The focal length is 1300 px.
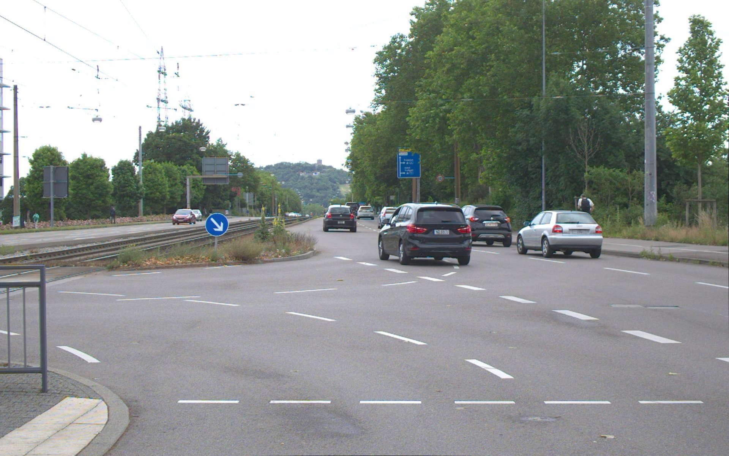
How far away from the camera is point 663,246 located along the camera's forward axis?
144 ft

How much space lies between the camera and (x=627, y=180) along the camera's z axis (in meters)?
57.6

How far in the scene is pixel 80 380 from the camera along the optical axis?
11205mm

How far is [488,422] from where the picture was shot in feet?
31.5

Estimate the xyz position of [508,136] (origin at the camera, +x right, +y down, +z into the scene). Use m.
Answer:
(7.92, -4.65, 70.13)

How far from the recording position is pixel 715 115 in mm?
47341

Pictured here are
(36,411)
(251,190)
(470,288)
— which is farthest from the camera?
(251,190)

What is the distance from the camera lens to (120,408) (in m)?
10.1

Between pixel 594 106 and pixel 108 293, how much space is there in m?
43.3

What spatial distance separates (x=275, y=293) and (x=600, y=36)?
152 ft

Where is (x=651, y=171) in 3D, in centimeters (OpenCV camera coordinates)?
(1272, -224, 5712)

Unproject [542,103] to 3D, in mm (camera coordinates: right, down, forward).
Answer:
(9720, -6418, 70305)

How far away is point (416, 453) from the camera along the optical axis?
8373 millimetres

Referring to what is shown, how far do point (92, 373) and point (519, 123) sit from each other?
59774 millimetres

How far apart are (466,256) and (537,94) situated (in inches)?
1401

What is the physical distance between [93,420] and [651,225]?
43037 millimetres

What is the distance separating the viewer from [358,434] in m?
9.10

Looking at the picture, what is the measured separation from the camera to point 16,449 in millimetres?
8221

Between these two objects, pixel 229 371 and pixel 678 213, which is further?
pixel 678 213

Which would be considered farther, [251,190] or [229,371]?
[251,190]

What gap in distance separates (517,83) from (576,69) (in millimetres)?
3051

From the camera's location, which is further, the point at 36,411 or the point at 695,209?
the point at 695,209

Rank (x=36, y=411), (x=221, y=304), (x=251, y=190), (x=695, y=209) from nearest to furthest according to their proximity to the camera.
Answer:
(x=36, y=411) → (x=221, y=304) → (x=251, y=190) → (x=695, y=209)
